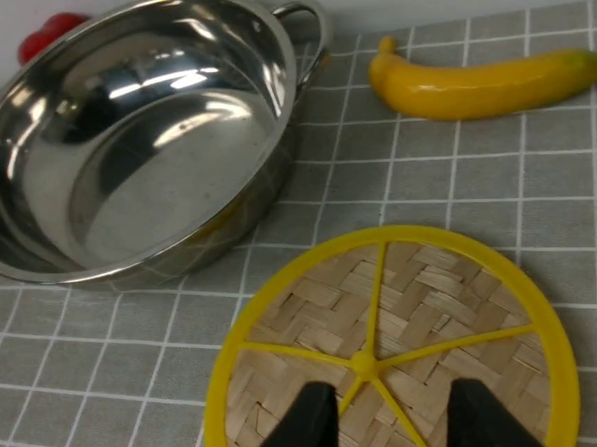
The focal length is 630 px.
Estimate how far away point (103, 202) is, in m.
0.547
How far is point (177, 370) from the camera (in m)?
0.439
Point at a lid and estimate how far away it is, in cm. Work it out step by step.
Location: (438, 306)
Edge pixels: (214, 364), (575, 364)
Apparent span = 575 − 214 = 361 px
Actual span ≈ 22.4 cm
Depth = focal length × actual span ÷ apparent span = 630 × 22.4 ÷ 361 = 39.1 cm
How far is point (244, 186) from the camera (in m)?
0.411
